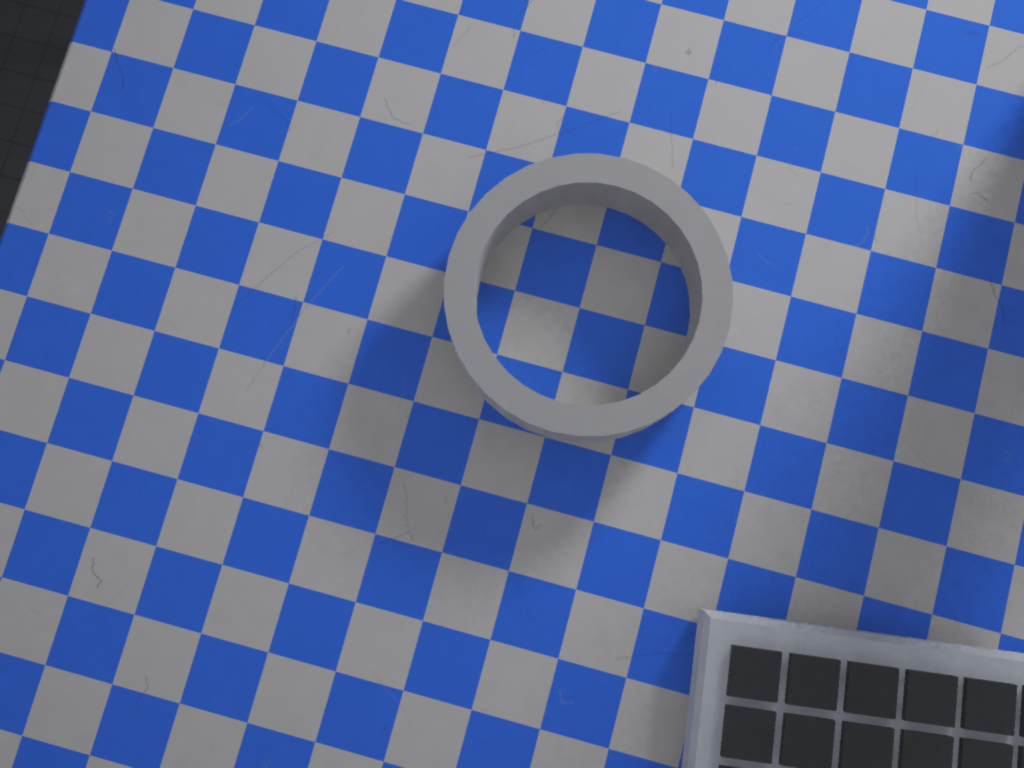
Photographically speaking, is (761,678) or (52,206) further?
(52,206)

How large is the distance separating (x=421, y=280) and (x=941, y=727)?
22.9 cm

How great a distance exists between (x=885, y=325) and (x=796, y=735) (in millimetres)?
144

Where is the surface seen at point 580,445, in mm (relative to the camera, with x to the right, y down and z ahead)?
(24, 21, 356)

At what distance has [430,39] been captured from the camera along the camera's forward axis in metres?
0.38

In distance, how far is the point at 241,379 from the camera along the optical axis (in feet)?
1.18

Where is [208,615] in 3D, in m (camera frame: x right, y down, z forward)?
(-0.104, 0.079, 0.348)

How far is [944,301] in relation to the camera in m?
0.36

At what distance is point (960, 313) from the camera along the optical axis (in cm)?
36.3

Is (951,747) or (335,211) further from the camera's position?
(335,211)

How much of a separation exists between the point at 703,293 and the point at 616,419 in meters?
0.05

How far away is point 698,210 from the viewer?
0.34 metres

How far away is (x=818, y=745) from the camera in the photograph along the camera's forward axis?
0.33 metres

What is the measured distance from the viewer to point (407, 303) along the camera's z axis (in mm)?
363

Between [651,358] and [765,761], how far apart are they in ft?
0.45

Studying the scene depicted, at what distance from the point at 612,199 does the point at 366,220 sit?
0.290 ft

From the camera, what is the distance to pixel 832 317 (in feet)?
1.19

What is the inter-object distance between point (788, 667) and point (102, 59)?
32.4cm

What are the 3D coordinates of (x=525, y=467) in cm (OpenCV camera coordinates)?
(0.5, 2.9, 35.5)

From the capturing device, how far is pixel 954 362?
0.36 metres
